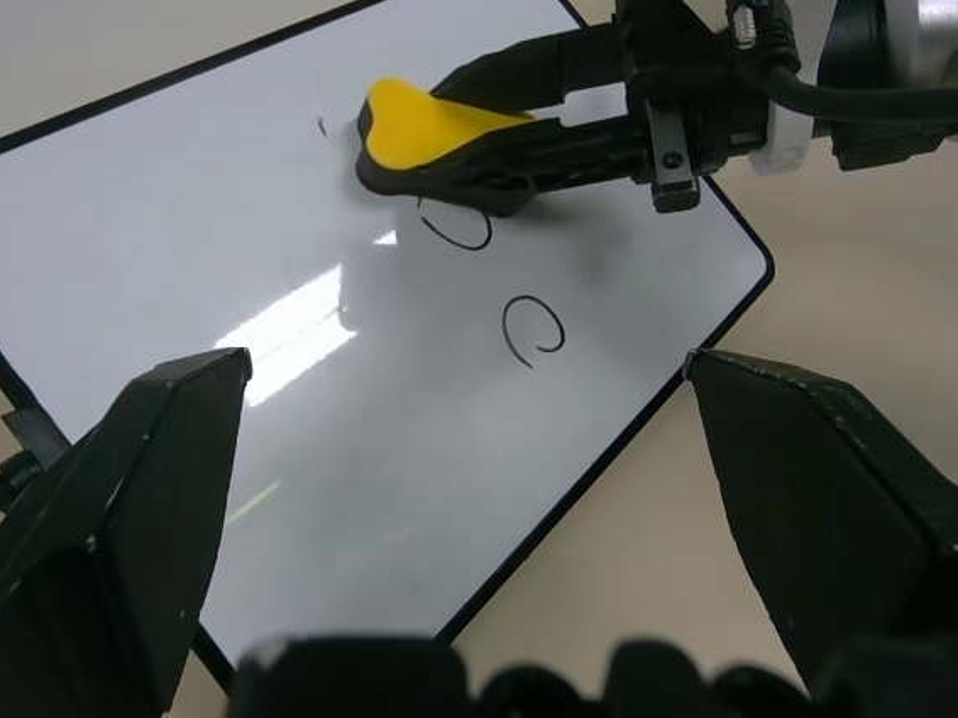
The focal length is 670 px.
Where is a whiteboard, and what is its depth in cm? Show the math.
Position in the image: (181, 217)
Endpoints: (184, 70), (549, 522)
Size in the image = √((549 − 184)² + (522 − 70)²) = 581 px
Actual size ≈ 19.4 cm
Distance = focal length × actual size ÷ size in the image = 670 × 19.4 ÷ 581 = 22.4 cm
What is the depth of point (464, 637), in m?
0.20
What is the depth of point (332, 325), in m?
0.21
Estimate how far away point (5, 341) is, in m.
0.17
